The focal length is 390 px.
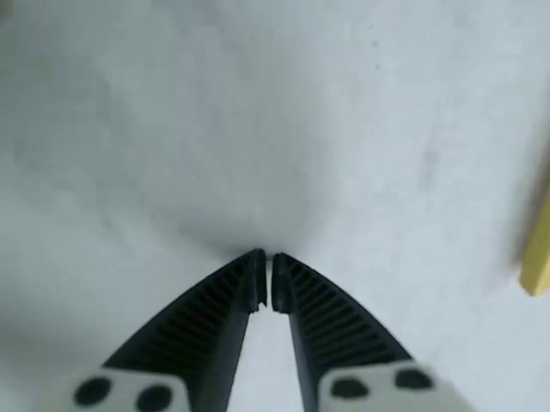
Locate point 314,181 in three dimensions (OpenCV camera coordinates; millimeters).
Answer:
(14, -6, 120)

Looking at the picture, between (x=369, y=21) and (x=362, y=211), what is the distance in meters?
0.06

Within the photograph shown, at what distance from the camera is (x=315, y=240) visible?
0.13m

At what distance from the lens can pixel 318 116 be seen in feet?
0.37

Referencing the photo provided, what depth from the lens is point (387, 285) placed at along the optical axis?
13.6cm

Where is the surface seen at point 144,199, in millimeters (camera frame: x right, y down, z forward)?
(-40, 0, 125)

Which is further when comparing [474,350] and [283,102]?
[474,350]

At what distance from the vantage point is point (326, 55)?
104 millimetres

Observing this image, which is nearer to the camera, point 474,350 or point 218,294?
point 218,294

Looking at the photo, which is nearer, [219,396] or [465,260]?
[219,396]

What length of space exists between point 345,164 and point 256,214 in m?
0.03

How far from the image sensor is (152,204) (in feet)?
0.41

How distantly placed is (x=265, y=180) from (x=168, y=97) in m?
0.04

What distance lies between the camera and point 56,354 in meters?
0.15

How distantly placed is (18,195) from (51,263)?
2.7cm

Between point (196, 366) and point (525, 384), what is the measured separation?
142 millimetres

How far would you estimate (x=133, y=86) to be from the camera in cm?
10.9

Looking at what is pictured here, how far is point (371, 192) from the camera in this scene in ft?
0.40

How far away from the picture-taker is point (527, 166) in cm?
11.6

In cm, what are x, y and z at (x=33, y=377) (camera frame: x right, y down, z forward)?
(-9.8, 7.3, 16.1)

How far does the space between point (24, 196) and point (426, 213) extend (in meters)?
0.13
